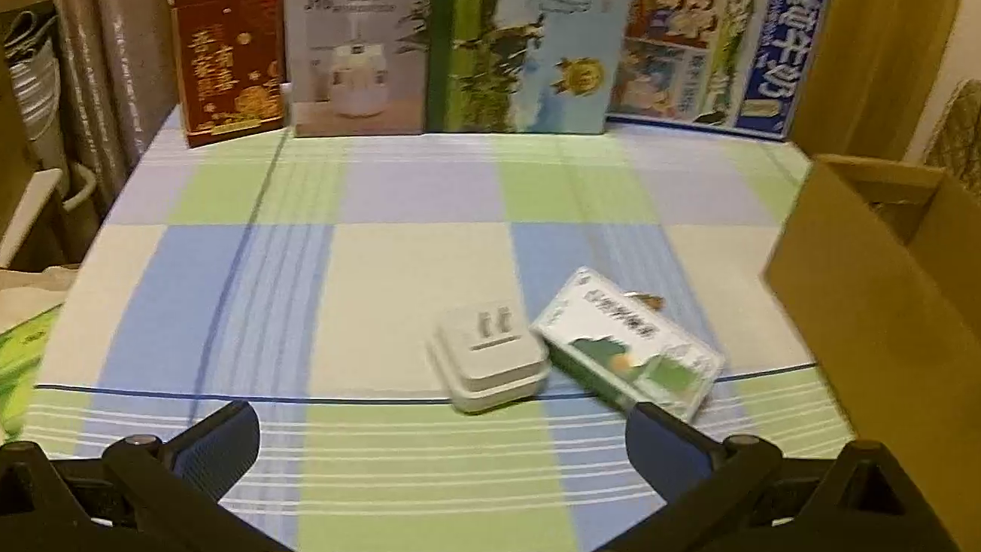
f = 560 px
> With sorted(objs, key=lambda o: o.x), would the cardboard box seen at [910, 335] appear after or before a detection at the image's centre column?
After.
> Is the cardboard box seen at [910, 335] more or less of a hazard to an arm working on the right side of the view than to one on the left?
More.
